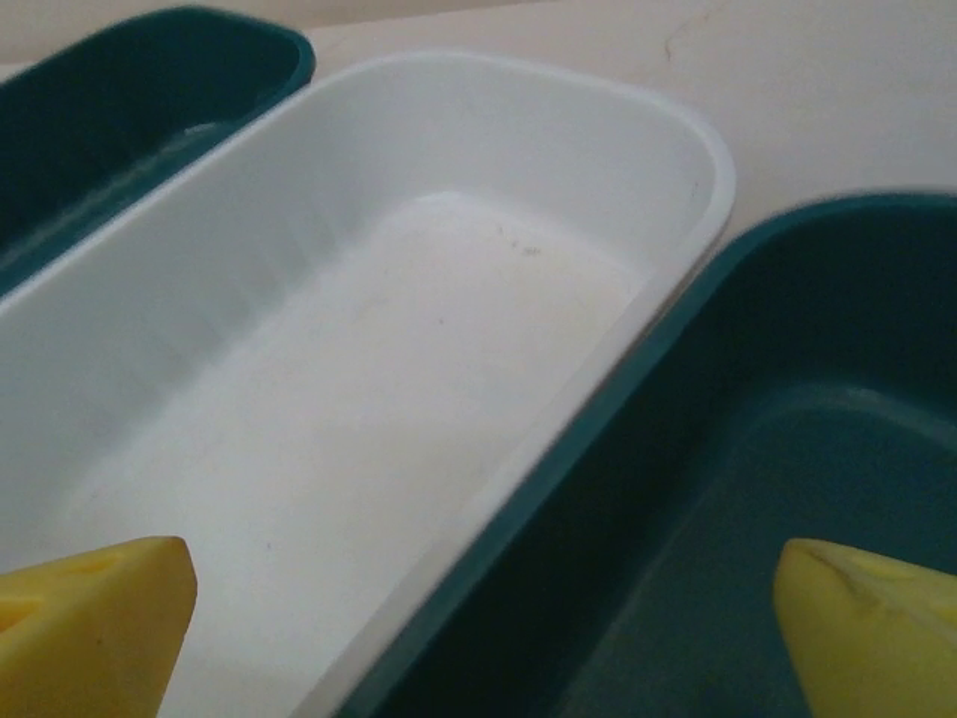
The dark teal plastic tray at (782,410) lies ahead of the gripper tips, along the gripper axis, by 0.080 meters.
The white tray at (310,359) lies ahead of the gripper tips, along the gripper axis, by 0.129 meters.
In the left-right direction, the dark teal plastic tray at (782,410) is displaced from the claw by 0.089 meters right.
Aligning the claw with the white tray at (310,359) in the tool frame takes 0.065 meters left and 0.028 meters down.
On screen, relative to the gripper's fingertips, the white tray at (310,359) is higher.
